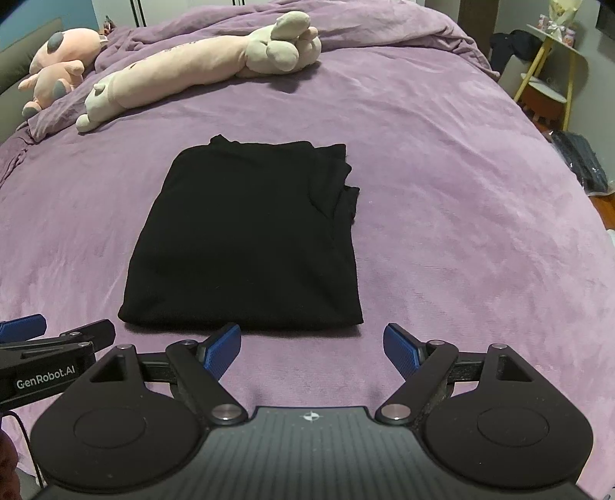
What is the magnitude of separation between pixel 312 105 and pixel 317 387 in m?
0.45

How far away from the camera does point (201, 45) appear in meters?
0.49

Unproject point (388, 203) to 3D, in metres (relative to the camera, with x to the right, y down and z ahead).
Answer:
(0.086, -0.063, 0.311)

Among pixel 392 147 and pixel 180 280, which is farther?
pixel 392 147

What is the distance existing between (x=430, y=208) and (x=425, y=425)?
0.29 metres

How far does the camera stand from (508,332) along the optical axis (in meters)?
0.21

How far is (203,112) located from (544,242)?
60.8 cm

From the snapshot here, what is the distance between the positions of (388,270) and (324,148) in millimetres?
198

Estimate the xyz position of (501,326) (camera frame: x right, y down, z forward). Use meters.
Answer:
(0.170, 0.060, 0.212)

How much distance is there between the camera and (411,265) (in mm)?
260

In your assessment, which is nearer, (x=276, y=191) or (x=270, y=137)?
(x=276, y=191)

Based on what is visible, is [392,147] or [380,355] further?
[392,147]

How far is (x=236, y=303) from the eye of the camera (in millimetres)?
229

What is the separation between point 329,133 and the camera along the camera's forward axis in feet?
1.31

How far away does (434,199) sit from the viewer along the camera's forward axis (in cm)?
31.2

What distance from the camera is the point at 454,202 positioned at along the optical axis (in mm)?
307

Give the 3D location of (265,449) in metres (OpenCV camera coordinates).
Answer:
(-0.009, 0.036, 0.046)

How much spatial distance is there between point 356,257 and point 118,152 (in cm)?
50.6

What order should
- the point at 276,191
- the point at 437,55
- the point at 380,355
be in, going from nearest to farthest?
1. the point at 380,355
2. the point at 276,191
3. the point at 437,55

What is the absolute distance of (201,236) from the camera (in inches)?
10.25

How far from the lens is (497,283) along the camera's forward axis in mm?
238

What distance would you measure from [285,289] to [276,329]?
0.110ft

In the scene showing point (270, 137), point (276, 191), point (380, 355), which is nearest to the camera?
point (380, 355)
